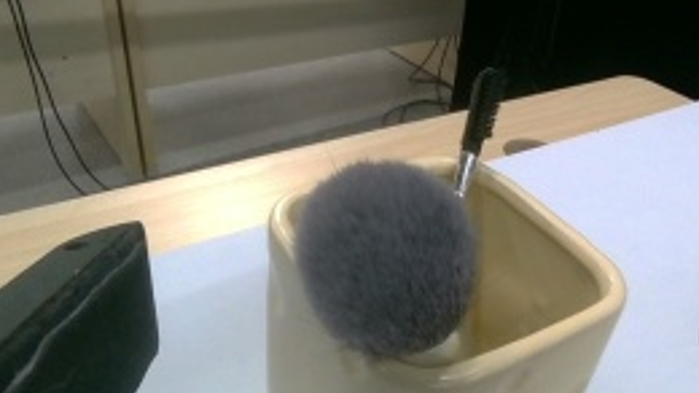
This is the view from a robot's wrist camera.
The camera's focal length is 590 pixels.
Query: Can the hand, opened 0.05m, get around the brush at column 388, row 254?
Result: Yes
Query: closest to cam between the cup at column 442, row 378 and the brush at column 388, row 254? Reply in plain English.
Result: The brush, I think.
